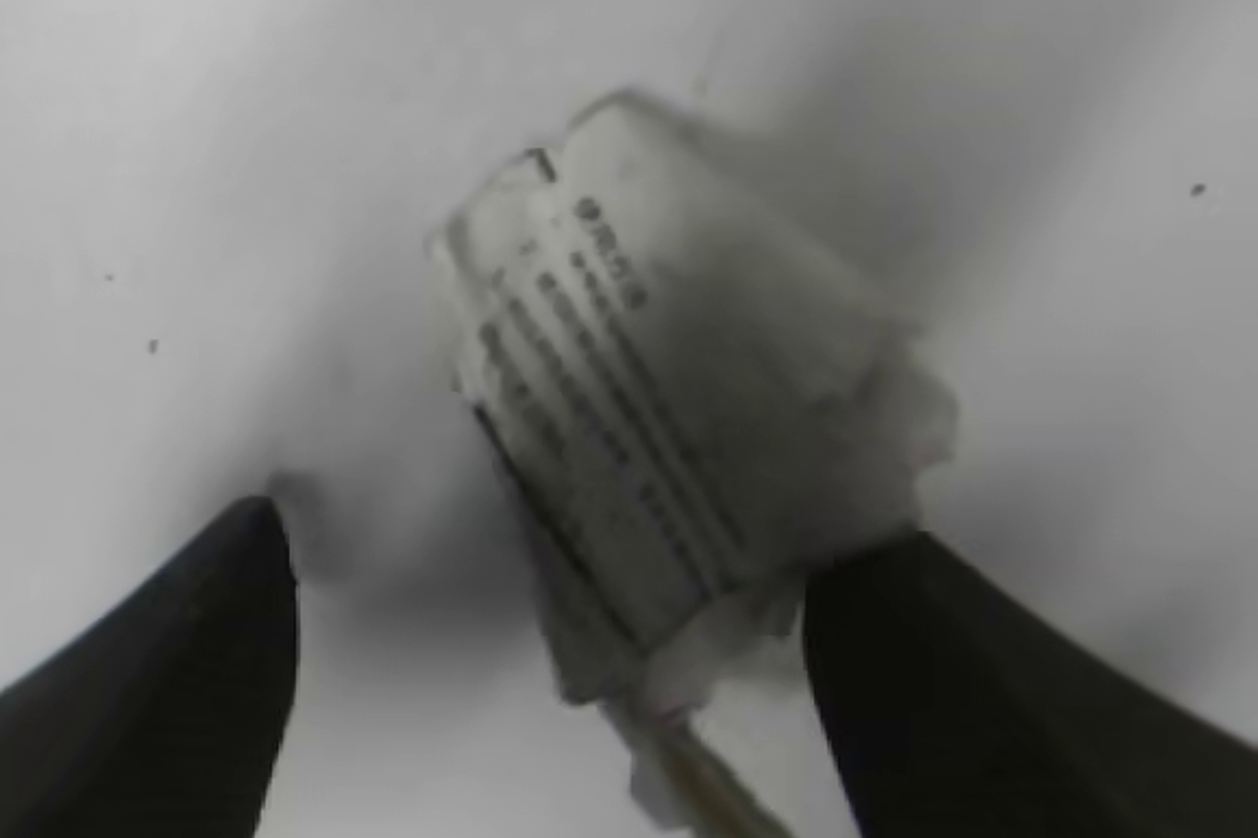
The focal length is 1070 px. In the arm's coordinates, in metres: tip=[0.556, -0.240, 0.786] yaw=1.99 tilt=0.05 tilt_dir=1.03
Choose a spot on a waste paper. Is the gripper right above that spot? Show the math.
Waste paper: at (671, 395)
Spot straight below the gripper: (555, 575)
Offset right in the image ≈ 0.009 m
Offset up in the image ≈ 0.031 m
Image right, in the arm's axes = (cos(yaw), sin(yaw)) = (cos(1.99), sin(1.99)) = (-0.407, 0.913)
Image up, in the arm's axes = (-sin(yaw), cos(yaw)) = (-0.913, -0.407)
Move = offset right × image right + offset up × image up = 0.009 × (-0.407, 0.913) + 0.031 × (-0.913, -0.407) = (-0.032, -0.004) m
Target = tip + move = (0.556, -0.240) + (-0.032, -0.004) = (0.524, -0.244) m
Distance to move = √((-0.032)² + (-0.004)²) = 0.032 m
Lined up (within 0.02 m)? 0.032 ≥ 0.02, so no
